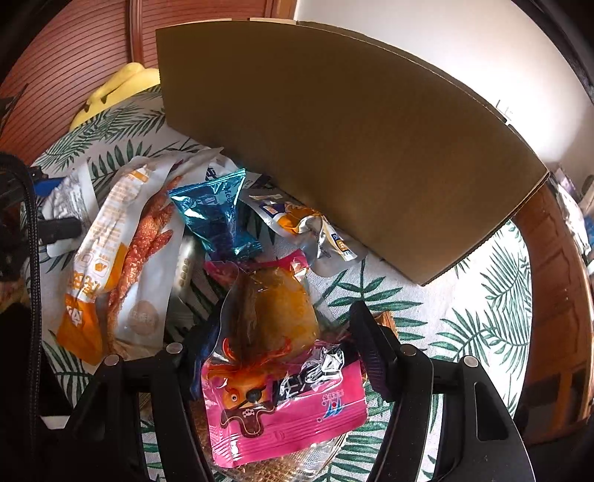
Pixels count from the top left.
> Tell me the distance from the viewpoint to the surface at (271, 136). Measure in centimeters.
14
> Distance from camera: which is greater, the surface at (389, 375) or the surface at (174, 298)?
surface at (174, 298)
> 20cm: is the surface at (148, 406) farther than that from the camera?
No.
> camera to the surface at (339, 115) distance pls
Measure in centimeters.
10
> depth of the surface at (138, 354)
Measure in centimeters.
8
> How far off is the surface at (138, 201) from whoever took this picture? Measure in centimeters.
12
